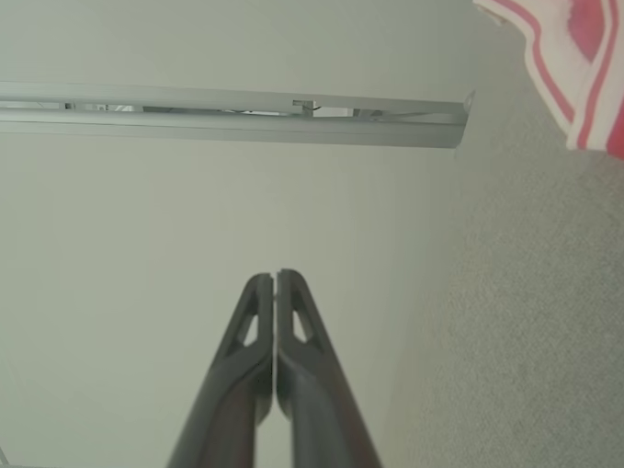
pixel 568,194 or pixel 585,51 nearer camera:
pixel 585,51
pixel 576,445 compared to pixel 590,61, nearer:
pixel 590,61
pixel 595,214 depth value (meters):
0.207
